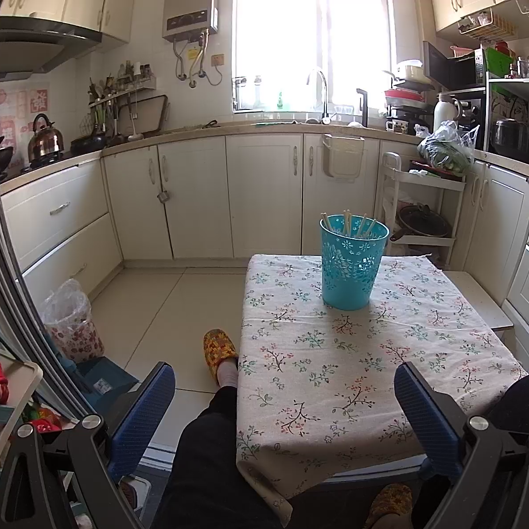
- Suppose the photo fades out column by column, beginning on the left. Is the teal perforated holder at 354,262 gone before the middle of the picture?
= no
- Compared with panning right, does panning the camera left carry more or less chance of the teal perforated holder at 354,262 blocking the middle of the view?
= less
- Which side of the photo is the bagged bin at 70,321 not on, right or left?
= right
